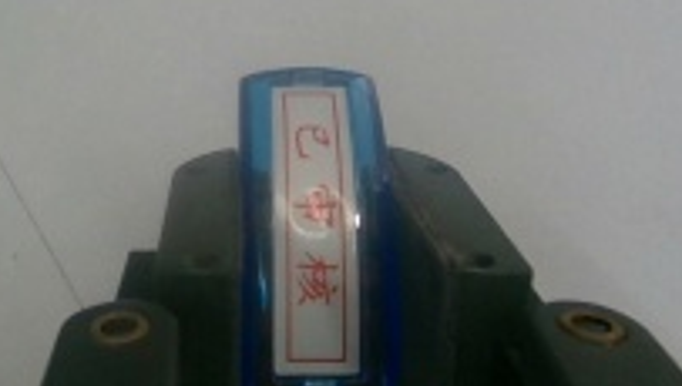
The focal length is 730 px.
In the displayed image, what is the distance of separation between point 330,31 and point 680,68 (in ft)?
0.32

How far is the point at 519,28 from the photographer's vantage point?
21.3 cm

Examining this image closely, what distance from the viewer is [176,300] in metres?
0.07

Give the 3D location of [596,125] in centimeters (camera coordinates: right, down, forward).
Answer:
(6.6, -1.8, 20.2)

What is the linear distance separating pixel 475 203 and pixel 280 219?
0.02m

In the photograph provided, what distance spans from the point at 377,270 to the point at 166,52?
126 mm

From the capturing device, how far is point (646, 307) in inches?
7.20

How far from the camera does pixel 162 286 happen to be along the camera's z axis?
7.5cm

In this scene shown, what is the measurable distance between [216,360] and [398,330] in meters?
0.03

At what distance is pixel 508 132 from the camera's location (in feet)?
0.65

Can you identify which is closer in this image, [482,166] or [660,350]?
[660,350]

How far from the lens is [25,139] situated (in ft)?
0.60

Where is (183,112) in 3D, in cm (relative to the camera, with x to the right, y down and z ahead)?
(-4.2, -2.1, 19.1)

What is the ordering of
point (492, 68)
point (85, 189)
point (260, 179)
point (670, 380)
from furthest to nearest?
1. point (492, 68)
2. point (85, 189)
3. point (260, 179)
4. point (670, 380)

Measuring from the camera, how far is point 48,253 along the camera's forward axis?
171 mm

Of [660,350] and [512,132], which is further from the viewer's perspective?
[512,132]

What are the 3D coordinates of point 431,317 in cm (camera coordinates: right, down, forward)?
(1.0, 1.4, 8.2)

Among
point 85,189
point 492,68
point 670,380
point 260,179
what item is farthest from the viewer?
point 492,68

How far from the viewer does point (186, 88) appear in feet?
0.64

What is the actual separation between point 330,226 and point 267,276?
10mm

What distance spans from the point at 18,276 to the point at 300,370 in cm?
10.6

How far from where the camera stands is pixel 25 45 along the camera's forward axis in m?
0.19

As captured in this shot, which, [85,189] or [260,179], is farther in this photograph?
[85,189]
